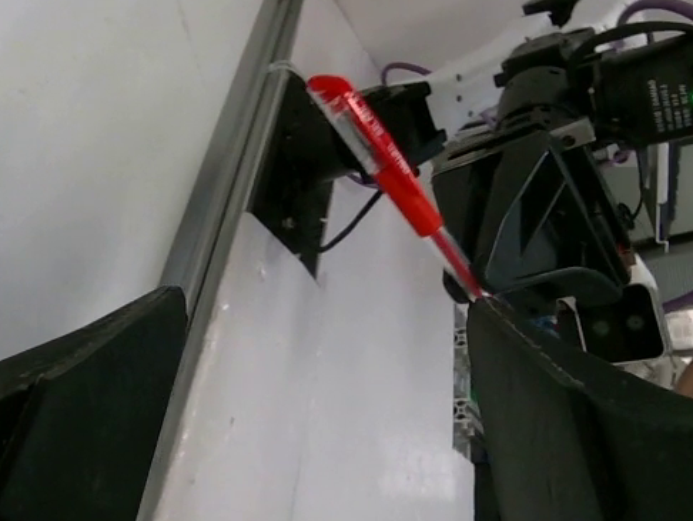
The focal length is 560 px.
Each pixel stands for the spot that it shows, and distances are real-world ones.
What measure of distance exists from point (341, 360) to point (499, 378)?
0.482m

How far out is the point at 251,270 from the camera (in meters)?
0.476

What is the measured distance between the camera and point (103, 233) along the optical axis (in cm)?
35.9

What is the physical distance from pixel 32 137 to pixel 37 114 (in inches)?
0.63

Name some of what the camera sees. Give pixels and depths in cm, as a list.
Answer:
- pen [391,173]: 18.3 cm

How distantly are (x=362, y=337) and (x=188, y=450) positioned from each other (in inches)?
11.56

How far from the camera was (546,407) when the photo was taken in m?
0.089

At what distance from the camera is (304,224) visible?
1.833ft

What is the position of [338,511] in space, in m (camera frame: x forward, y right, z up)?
(0.531, -0.007, -0.235)

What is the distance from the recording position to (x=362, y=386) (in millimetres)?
619

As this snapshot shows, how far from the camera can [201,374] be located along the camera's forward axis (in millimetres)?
402

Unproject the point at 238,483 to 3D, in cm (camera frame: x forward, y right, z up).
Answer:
(41.6, -7.9, -16.3)

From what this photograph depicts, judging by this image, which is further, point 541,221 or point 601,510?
point 541,221

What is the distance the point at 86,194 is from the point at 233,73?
221mm

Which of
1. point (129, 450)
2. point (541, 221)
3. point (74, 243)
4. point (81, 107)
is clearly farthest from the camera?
point (81, 107)

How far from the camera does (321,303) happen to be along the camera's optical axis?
57.4 cm

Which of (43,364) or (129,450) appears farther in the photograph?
(129,450)

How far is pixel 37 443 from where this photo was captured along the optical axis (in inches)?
3.17
